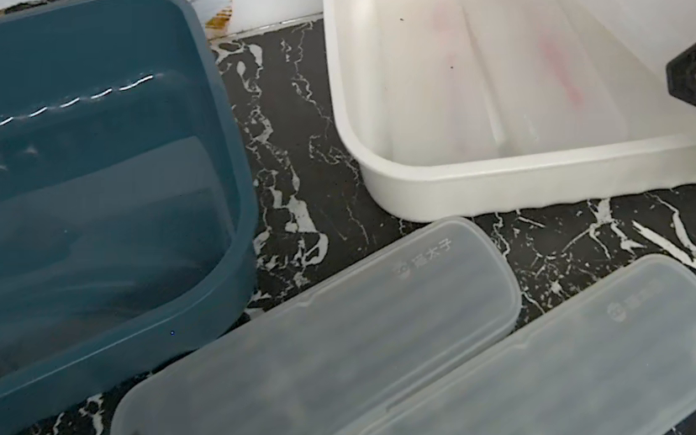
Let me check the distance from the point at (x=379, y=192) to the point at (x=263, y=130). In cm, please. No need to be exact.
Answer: It's about 13 cm.
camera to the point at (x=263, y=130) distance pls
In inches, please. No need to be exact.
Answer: It's about 17 in away.
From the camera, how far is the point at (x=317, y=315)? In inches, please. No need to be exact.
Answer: Roughly 13 in.
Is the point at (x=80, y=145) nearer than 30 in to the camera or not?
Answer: yes
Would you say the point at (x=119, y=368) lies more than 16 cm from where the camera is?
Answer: yes
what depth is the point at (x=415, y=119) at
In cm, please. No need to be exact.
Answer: That's 39 cm.
